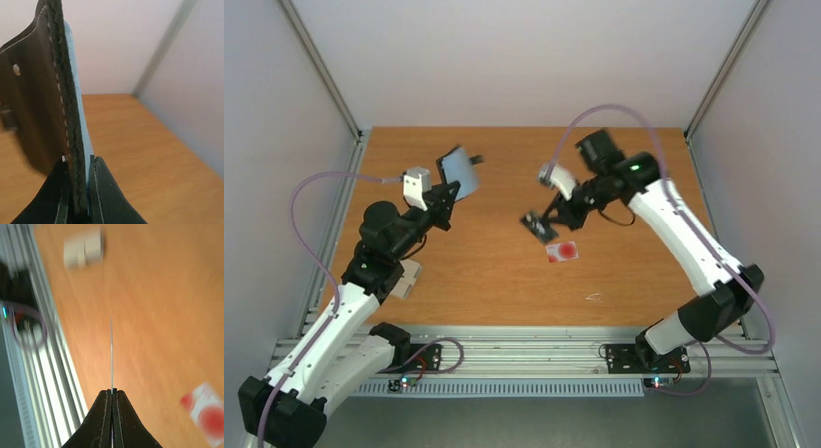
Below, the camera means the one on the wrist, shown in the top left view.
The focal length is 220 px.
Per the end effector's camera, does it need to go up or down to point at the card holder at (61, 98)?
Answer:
Up.
